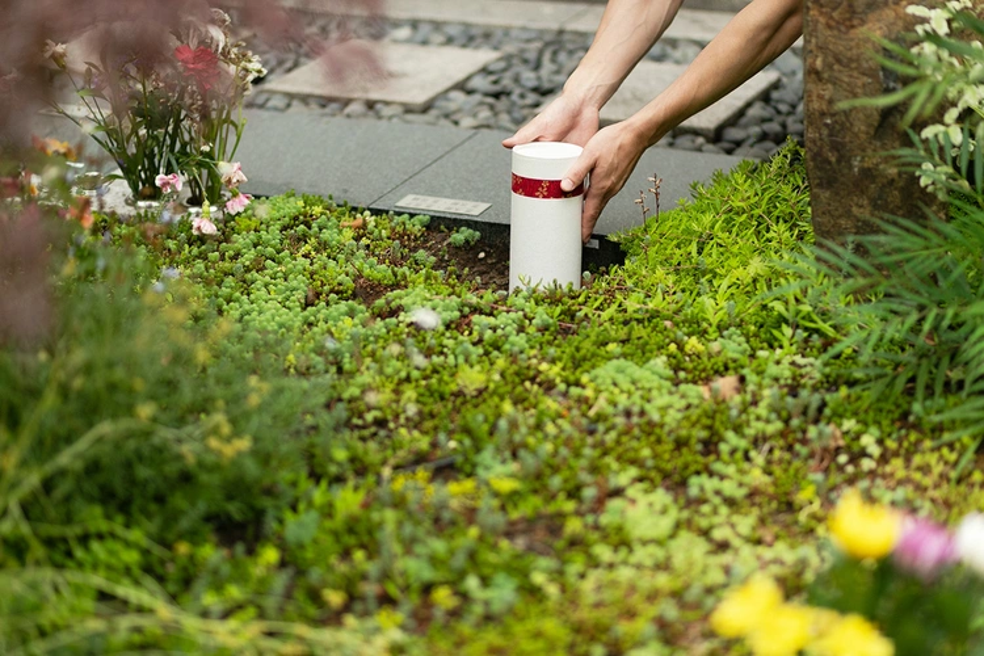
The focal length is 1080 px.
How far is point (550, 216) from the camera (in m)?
2.68
